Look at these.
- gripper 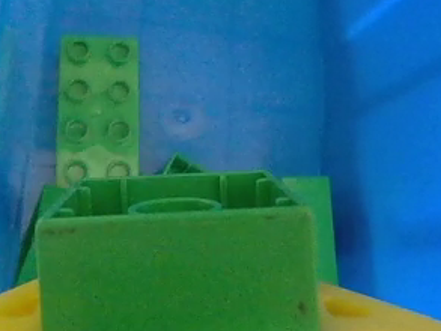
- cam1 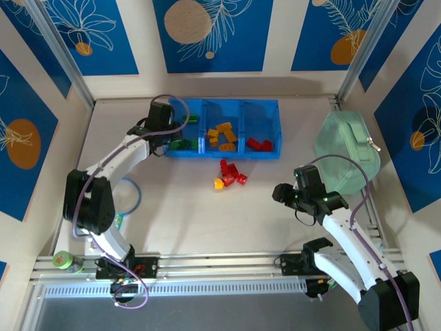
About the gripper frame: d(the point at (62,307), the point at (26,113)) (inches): 6
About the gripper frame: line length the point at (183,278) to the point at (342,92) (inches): 8
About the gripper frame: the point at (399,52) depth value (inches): 8
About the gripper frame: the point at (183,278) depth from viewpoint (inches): 3
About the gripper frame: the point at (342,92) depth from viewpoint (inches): 10
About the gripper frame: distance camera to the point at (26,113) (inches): 8
